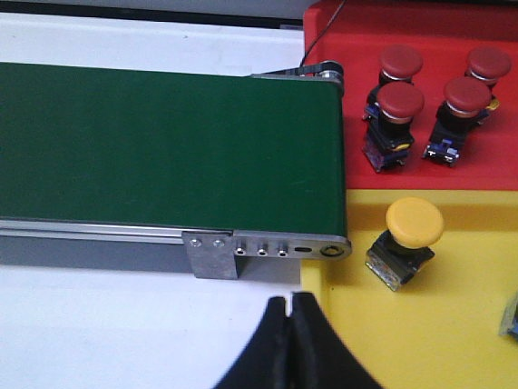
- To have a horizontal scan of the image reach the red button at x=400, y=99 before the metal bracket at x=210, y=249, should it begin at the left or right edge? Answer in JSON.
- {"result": "right"}
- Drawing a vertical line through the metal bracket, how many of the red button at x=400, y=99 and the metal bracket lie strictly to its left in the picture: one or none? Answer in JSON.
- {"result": "none"}
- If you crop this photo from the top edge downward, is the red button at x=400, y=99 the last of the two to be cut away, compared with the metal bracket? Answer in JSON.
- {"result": "no"}
